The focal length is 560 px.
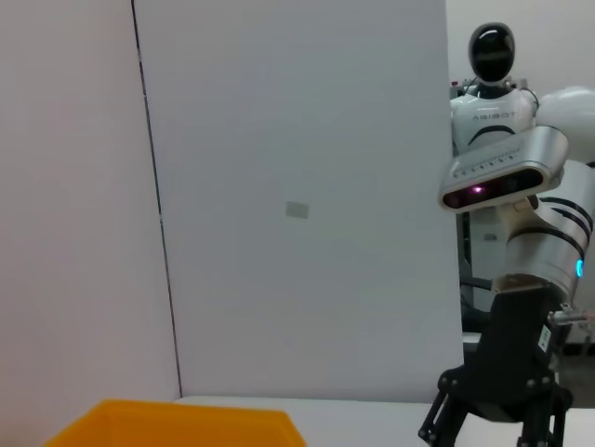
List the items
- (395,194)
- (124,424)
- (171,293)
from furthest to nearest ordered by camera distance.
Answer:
(171,293), (395,194), (124,424)

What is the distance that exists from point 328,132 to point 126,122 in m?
0.257

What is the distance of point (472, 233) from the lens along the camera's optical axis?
2.446m

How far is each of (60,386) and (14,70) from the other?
0.321 m

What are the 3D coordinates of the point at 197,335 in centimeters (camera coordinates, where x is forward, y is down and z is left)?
(80.7, 15.6, 13.3)

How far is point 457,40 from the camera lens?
256.3 cm

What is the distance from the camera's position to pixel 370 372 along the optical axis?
0.761 m

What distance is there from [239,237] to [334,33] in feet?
0.951

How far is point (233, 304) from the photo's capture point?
2.584 feet

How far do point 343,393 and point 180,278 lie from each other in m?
0.274

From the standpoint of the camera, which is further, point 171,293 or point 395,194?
point 171,293

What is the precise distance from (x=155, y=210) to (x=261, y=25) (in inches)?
11.12

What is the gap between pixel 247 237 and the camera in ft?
2.520

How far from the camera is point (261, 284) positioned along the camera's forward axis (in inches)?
30.48

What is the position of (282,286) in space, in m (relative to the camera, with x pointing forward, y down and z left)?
(0.768, 0.082, 0.012)

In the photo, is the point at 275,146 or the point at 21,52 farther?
the point at 275,146

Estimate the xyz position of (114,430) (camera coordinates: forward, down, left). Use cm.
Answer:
(53.0, 19.0, 16.4)

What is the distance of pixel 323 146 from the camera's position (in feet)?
2.381

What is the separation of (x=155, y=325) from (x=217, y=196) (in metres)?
0.193

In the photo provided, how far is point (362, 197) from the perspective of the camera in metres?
0.726

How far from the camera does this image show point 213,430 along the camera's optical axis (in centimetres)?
49.9

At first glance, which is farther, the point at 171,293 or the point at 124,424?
the point at 171,293

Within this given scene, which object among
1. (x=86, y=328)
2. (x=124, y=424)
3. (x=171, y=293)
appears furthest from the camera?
(x=171, y=293)
